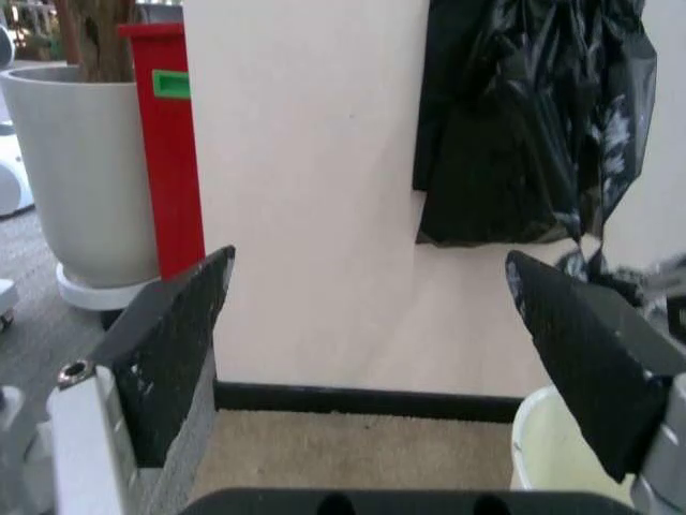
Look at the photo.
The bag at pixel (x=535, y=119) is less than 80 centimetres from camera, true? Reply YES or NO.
YES

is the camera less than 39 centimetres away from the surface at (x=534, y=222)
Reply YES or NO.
NO

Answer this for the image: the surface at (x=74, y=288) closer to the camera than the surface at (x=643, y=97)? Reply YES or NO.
NO

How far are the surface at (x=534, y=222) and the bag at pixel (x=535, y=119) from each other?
Best guess: 13.3 centimetres.

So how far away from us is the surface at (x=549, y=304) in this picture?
10.3 centimetres from the camera.

